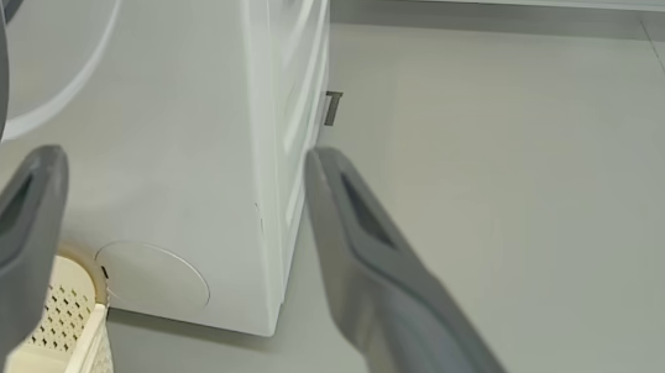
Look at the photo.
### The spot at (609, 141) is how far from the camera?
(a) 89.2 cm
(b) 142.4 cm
a

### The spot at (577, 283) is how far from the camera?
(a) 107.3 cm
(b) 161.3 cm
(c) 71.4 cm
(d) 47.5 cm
c

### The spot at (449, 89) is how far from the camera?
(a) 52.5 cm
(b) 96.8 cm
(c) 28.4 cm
b

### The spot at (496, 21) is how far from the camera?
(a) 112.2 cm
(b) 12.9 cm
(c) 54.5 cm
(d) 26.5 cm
a

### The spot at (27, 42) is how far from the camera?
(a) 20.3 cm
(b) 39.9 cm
b

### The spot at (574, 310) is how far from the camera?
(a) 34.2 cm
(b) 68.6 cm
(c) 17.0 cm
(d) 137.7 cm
b

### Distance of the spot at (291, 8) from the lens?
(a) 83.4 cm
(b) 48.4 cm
b

